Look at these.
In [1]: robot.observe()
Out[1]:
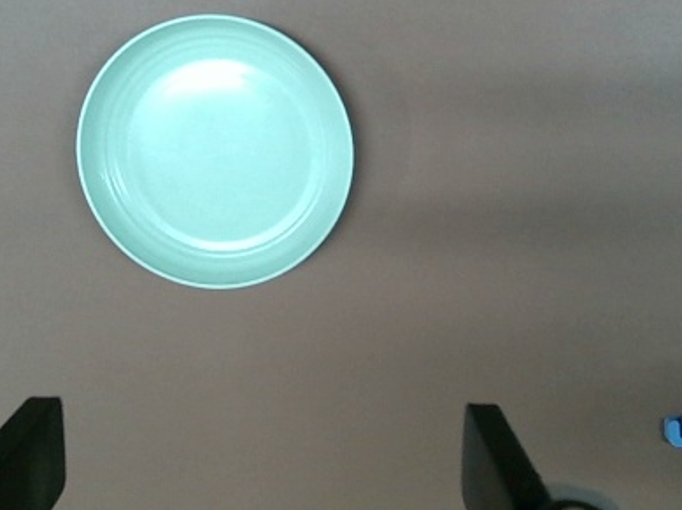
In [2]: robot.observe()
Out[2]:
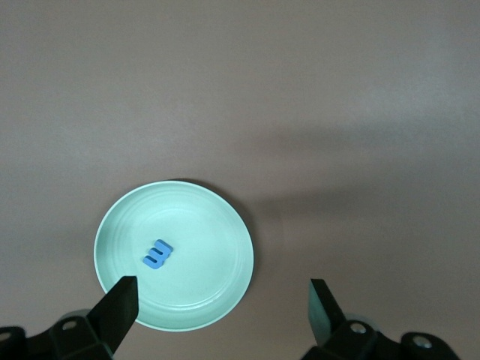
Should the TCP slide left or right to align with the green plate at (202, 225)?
left

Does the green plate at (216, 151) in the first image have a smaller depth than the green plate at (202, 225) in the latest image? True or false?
false

